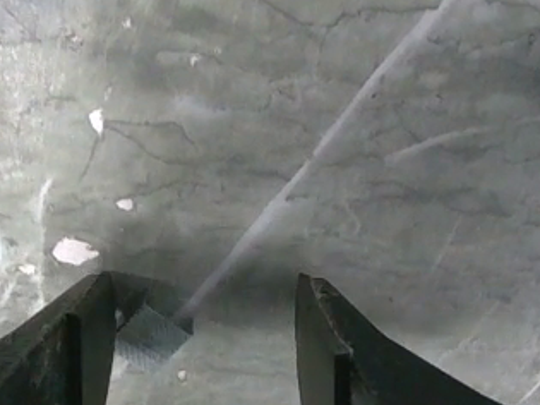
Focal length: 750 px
Q1. Give an estimate of the distance between point 371,158 and the small staple strip at 153,338. Measure in centimetres.
A1. 5.9 cm

Q2. How much distance separates the camera from the small staple strip at 153,338? Measure in centimetres.
A2. 15.5 cm

Q3. camera to point 268,131 distance pls
Measure in centimetres.
A3. 13.6 cm

Q4. Given 8.1 cm, is point 456,345 nearer the camera than that? True or false?
A4. False

Q5. What's the depth of point 371,158 in this frame? Measure in centimetres.
A5. 14.0 cm

Q6. Please determine whether point 371,86 is closer to the camera than point 244,306. True or false?
A6. True

Q7. How far into the scene is point 14,237, counting from the camera? Measure in centimetres.
A7. 14.3 cm

